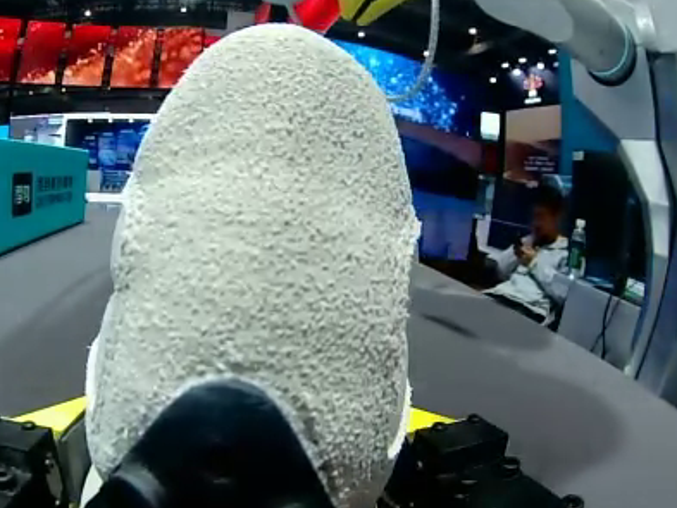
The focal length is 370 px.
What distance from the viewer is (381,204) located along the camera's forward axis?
0.07 meters

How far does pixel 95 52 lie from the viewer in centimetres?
394.4

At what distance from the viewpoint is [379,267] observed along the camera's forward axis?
0.07 meters

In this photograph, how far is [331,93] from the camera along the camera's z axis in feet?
0.21

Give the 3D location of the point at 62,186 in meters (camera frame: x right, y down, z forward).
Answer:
(-0.427, -0.116, 0.450)

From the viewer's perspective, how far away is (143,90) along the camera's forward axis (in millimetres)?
4452

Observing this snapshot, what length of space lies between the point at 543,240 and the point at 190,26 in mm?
5405

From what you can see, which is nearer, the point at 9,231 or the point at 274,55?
the point at 274,55

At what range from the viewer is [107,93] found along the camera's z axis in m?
4.21

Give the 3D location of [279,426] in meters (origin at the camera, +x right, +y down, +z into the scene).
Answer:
(-0.008, 0.026, 0.050)

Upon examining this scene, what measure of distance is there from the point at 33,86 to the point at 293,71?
618.9 cm

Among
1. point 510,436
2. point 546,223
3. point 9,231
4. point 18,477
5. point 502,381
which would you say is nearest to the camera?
point 18,477

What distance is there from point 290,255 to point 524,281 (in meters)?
1.95

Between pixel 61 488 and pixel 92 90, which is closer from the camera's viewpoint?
pixel 61 488

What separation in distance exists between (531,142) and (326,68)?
17.062ft

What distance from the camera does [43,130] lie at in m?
3.87

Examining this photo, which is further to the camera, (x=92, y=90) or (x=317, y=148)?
(x=92, y=90)

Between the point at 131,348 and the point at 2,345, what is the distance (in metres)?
0.18

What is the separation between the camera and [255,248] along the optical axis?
5.6cm

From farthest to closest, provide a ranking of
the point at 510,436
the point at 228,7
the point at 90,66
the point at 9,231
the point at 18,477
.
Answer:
the point at 228,7 → the point at 90,66 → the point at 9,231 → the point at 510,436 → the point at 18,477

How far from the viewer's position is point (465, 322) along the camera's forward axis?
13.09 inches

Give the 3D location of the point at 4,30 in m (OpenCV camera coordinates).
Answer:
(-4.821, -3.756, 3.022)

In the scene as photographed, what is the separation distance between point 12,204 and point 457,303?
0.54 meters
